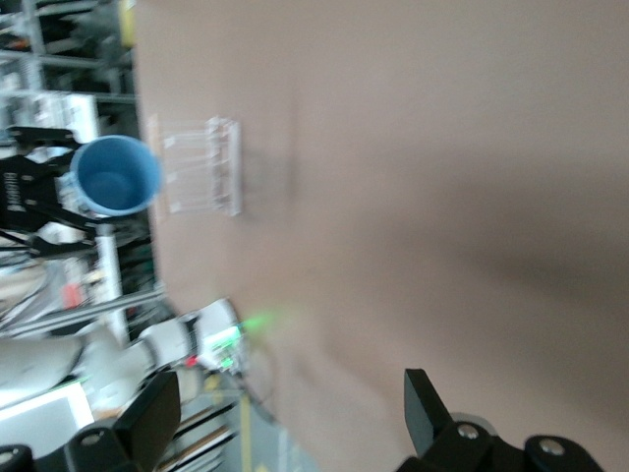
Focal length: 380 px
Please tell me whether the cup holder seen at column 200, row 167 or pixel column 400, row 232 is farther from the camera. the cup holder seen at column 200, row 167
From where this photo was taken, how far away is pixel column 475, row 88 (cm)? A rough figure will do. approximately 47cm
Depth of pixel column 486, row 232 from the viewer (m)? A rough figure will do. approximately 0.49m
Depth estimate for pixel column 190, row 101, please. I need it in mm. approximately 1142mm
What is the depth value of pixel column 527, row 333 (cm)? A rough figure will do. approximately 48cm
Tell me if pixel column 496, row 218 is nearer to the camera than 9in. no
